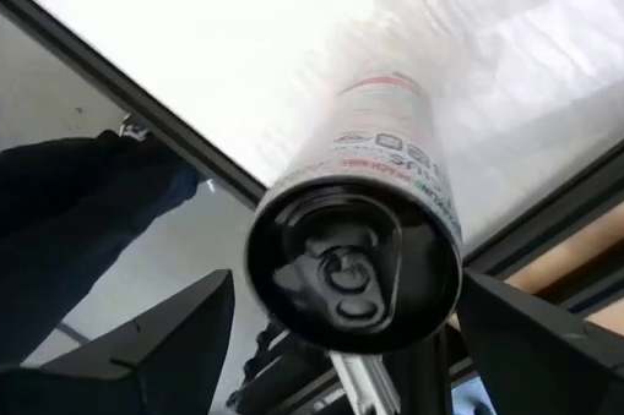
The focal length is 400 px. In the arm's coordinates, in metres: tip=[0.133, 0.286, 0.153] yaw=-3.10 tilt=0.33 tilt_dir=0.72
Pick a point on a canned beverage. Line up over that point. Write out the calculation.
Canned beverage: at (353, 257)
Where the gripper would land: (351, 288)
Offset right in the picture ≈ 0.001 m
Offset up in the picture ≈ 0.013 m
Picture right, in the arm's axes = (cos(yaw), sin(yaw)) = (cos(-3.10), sin(-3.10)) = (-0.999, -0.042)
Picture up, in the arm's axes = (-sin(yaw), cos(yaw)) = (0.042, -0.999)
Move = offset right × picture right + offset up × picture up = 0.001 × (-0.999, -0.042) + 0.013 × (0.042, -0.999) = (0.000, -0.013) m
Target = tip + move = (0.133, 0.286) + (0.000, -0.013) = (0.133, 0.273) m
Length of the move = √(0.000² + (-0.013)²) = 0.013 m
Lined up before moving (within 0.02 m)? 0.013 < 0.02, so yes
